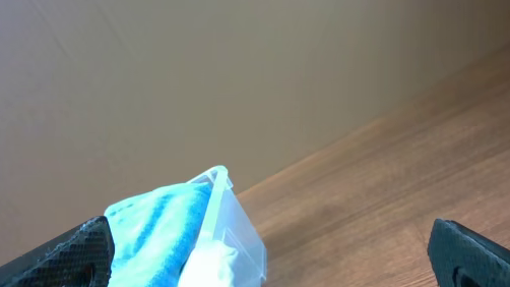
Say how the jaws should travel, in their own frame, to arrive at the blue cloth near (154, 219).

left by 6 inches, down by 9 inches and forward by 9 inches

